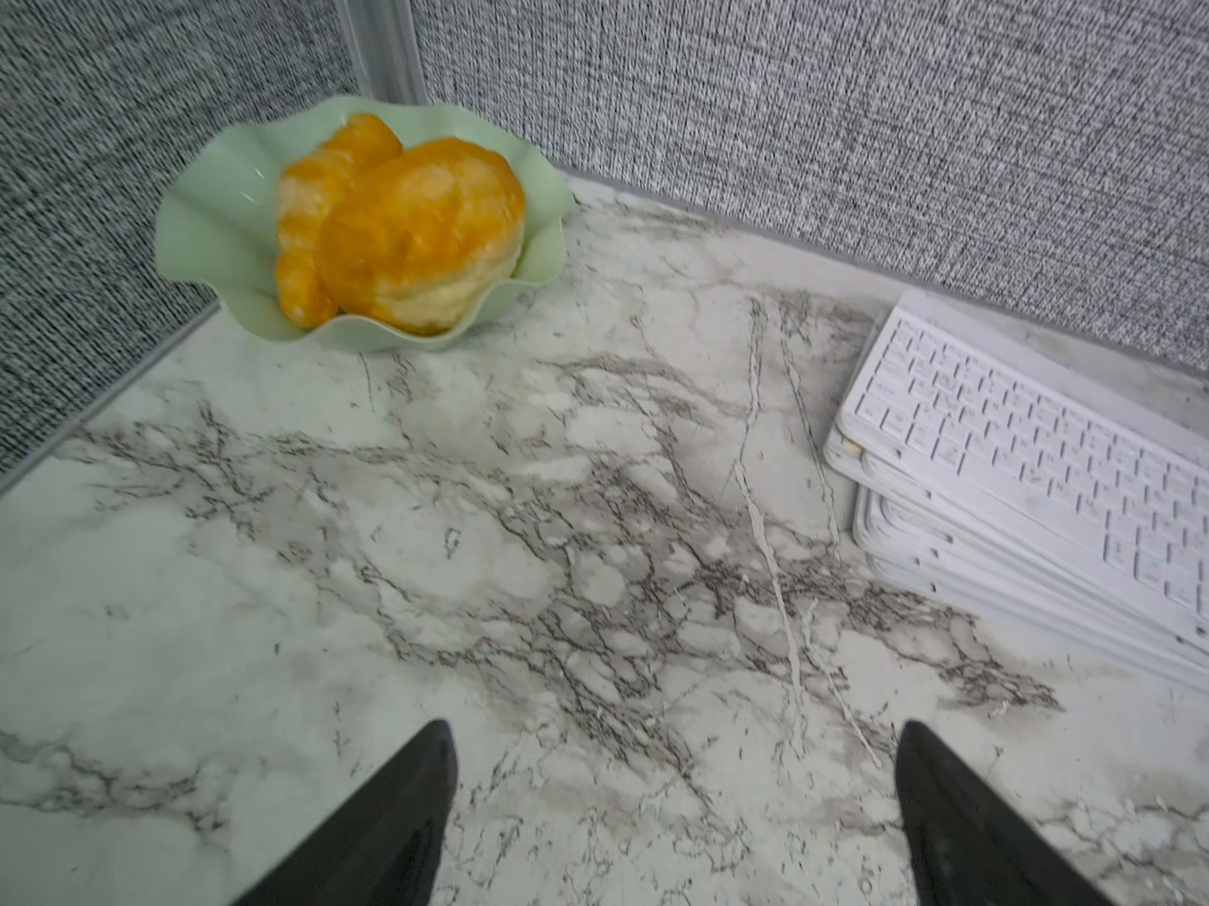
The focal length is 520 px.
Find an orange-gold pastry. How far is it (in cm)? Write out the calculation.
Position in the image: (364, 144)
Edges: (282, 310), (362, 113)
Apparent span = sqrt((362 - 282)**2 + (310 - 113)**2) = 213 px
Actual span ~ 12.5 cm
Depth = focal length * actual span / apparent span = 520 * 12.5 / 213 = 30.5 cm
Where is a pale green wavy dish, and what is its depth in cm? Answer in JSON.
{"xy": [215, 218], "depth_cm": 29.6}
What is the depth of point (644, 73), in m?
0.447
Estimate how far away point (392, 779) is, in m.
0.076
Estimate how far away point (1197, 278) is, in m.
0.430
